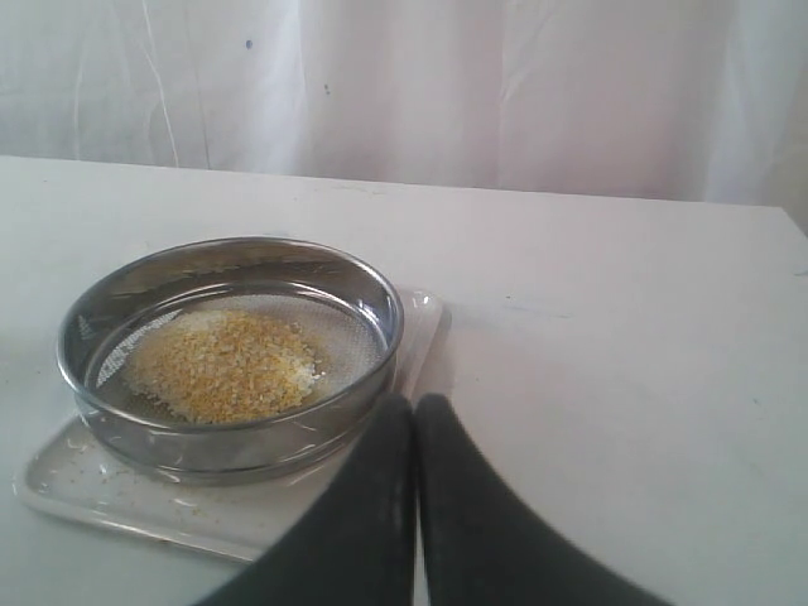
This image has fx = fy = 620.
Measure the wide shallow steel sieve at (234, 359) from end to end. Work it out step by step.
Real size ~ 18.1 cm
Endpoints: (66, 380), (399, 339)
Size in the image = sqrt((399 - 66)**2 + (380 - 339)**2) = 336 px
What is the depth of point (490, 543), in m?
0.07
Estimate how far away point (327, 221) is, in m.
0.64
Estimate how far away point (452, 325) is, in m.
0.47
